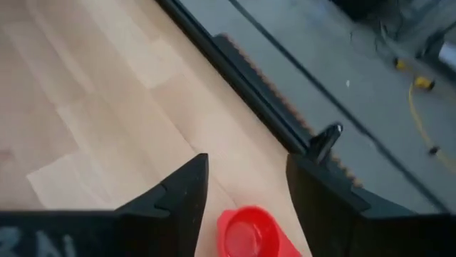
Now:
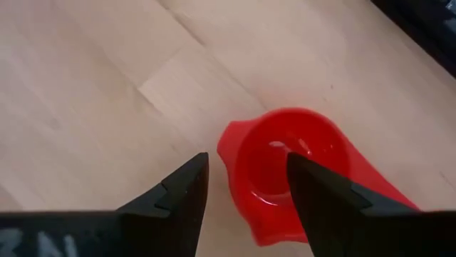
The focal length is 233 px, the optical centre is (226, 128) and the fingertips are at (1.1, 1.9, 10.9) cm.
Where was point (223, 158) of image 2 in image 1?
[218, 231]
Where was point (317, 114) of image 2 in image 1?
[264, 211]
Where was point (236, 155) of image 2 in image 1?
[224, 231]
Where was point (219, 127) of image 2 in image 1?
[213, 215]
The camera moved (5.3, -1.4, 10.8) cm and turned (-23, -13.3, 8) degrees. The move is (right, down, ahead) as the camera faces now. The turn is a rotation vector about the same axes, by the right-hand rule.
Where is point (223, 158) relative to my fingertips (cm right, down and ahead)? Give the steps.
Match in image 1: (218, 231)
Lens distortion: small
Without the rotation = (218, 231) rotated by (23, 13.3, -8) degrees = (279, 129)
Shift in x = 279 - 223 = 56 px
Pixels from centre = 279 - 226 = 53 px
Depth = (focal length × move right - pixels from centre × move ahead) / shift = (233 × 5.3 - 53 × 10.8) / 56 = (1234.9 - 572.4) / 56 = 662.5 / 56 = 11.8 cm
Right of the camera = (x - centre x) × depth / focal length = (223 - 226) × 11.8 / 233 = -0.2 cm
Down from the camera = (y - centre y) × depth / focal length = (158 - 128) × 11.8 / 233 = 1.5 cm
From the fingertips = (right, down, depth) - fingertips = (-0.2, 1.5, 11.8) - (1.1, 1.9, 10.9) = (-1.3, -0.4, 0.9) cm
Between the fingers? maybe
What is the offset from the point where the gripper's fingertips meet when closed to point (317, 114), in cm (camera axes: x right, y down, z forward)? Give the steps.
Match in image 1: (264, 211)
Lens distortion: small
Without the rotation = (264, 211) rotated by (23, 13.3, -8) degrees = (325, 106)
Shift in x = 325 - 317 = 8 px, too small to triangulate
Depth by eye ≈ 12.2 cm
Right of the camera = (x - centre x) × depth / focal length = (317 - 226) × 12.2 / 233 = 4.8 cm
Down from the camera = (y - centre y) × depth / focal length = (114 - 128) × 12.2 / 233 = -0.7 cm
From the fingertips = (right, down, depth) - fingertips = (4.8, -0.7, 12.2) - (1.1, 1.9, 10.9) = (3.7, -2.6, 1.3) cm
Between the fingers? no
